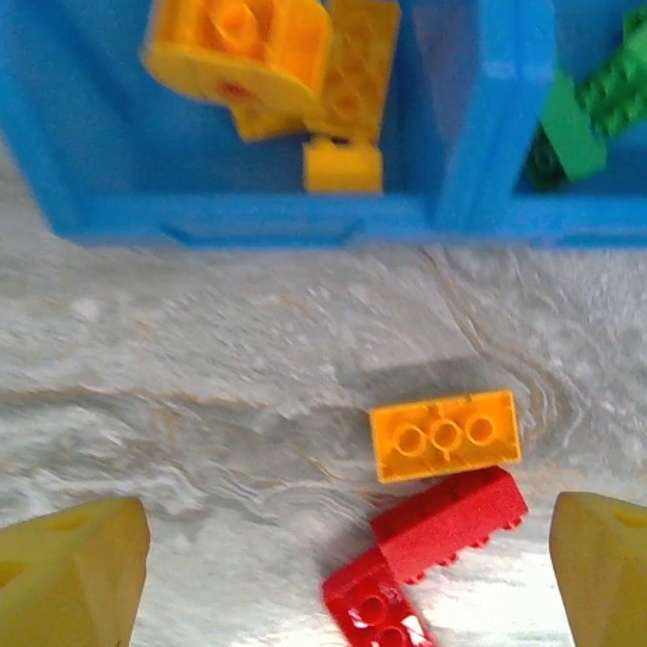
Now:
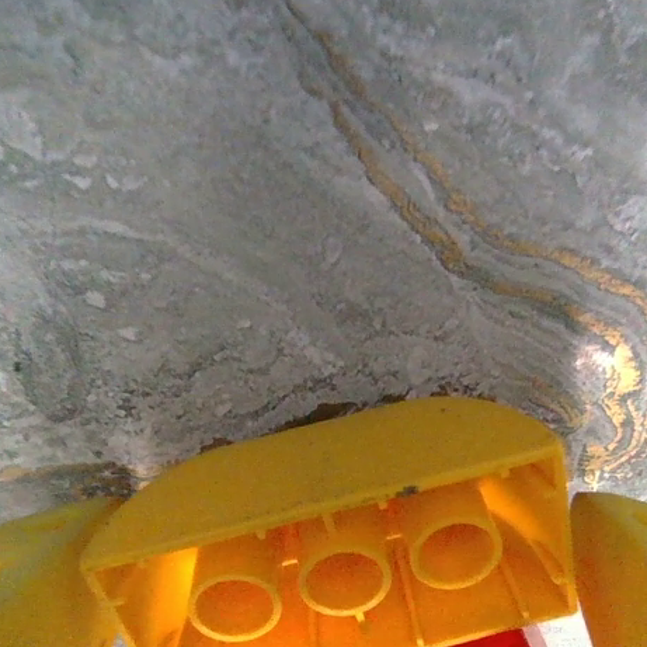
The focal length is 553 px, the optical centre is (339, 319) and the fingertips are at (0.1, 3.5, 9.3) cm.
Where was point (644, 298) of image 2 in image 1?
[540, 370]
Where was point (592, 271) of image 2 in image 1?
[522, 357]
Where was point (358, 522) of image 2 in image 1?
[451, 410]
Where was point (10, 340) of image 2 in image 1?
[338, 355]
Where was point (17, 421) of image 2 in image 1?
[330, 385]
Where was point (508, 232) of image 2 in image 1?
[496, 341]
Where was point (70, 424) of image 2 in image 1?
[347, 389]
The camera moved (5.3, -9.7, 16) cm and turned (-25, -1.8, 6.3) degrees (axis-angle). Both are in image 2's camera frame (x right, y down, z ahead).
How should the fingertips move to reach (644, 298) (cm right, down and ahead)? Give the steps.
Match in image 1: (540, 370)
Lens distortion: small
Corrected for the turn = (540, 370) rotated by (25, 1.8, -6.3) degrees = (565, 94)
Parallax in y = 94 − 298 = -204 px
Pixels from centre = 94 − 319 = -225 px
Depth = (focal length × move down − pixels from centre × move ahead) ÷ parallax = (553 × (-9.7) − (-225) × 16) ÷ (-204) = (-5364.1 − (-3600)) ÷ (-204) = -1764.1 ÷ (-204) = 8.6 cm
Right of the camera = (x − centre x) × depth ÷ focal length = (644 − 339) × 8.6 ÷ 553 = 4.7 cm
Down from the camera = (y − centre y) × depth ÷ focal length = (298 − 319) × 8.6 ÷ 553 = -0.3 cm
From the fingertips = (right, down, depth) − fingertips = (4.7, -0.3, 8.6) − (0.1, 3.5, 9.3) = (4.6, -3.8, -0.7) cm
Between the fingers? no
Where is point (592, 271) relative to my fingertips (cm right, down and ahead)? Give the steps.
Match in image 1: (522, 357)
Lens distortion: small
Corrected for the turn = (522, 357) rotated by (25, 1.8, -6.3) degrees = (546, 81)
Parallax in y = 81 − 271 = -190 px
Pixels from centre = 81 − 319 = -238 px
Depth = (focal length × move down − pixels from centre × move ahead) ÷ parallax = (553 × (-9.7) − (-238) × 16) ÷ (-190) = (-5364.1 − (-3808)) ÷ (-190) = -1556.1 ÷ (-190) = 8.2 cm
Right of the camera = (x − centre x) × depth ÷ focal length = (592 − 339) × 8.2 ÷ 553 = 3.8 cm
Down from the camera = (y − centre y) × depth ÷ focal length = (271 − 319) × 8.2 ÷ 553 = -0.7 cm
From the fingertips = (right, down, depth) − fingertips = (3.8, -0.7, 8.2) − (0.1, 3.5, 9.3) = (3.7, -4.2, -1.1) cm
Between the fingers? no
